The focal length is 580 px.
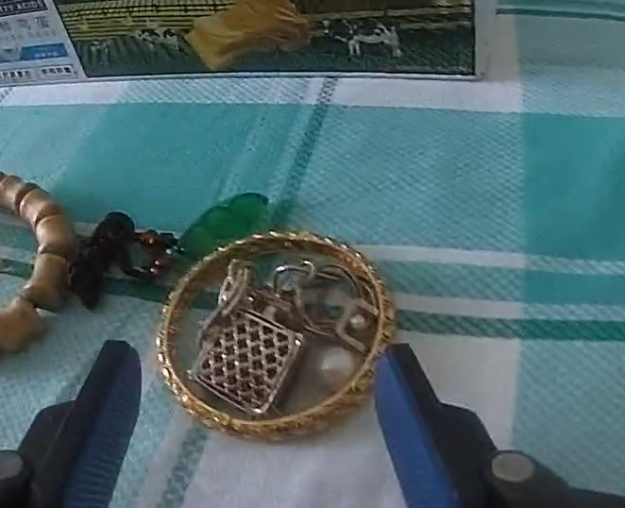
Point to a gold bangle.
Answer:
(266, 431)

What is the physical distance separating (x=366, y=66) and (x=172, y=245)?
0.112 m

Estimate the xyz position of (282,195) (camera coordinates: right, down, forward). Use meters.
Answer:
(-0.010, -0.020, 0.198)

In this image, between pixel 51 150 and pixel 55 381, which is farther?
pixel 51 150

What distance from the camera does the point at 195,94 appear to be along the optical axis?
0.799ft

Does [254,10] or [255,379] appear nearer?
[255,379]

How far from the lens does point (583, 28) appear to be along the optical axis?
0.796ft

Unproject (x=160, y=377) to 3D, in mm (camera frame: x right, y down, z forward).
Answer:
(-43, 36, 160)

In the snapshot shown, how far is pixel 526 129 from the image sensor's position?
205 millimetres

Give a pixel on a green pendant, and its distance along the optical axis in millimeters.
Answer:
[228, 218], 188 millimeters

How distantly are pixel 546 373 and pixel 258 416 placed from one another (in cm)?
7.7

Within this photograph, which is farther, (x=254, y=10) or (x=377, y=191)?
(x=254, y=10)

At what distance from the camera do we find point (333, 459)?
139mm

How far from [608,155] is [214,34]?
0.542 ft

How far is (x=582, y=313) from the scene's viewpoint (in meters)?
0.155

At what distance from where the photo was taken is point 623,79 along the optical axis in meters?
0.217

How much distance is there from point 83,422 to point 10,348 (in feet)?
0.303

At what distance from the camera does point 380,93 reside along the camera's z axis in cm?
22.8

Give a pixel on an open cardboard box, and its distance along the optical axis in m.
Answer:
(219, 1), 0.216 m

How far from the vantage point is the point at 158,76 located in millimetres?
253

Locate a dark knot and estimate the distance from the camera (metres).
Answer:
[106,265], 0.180 metres
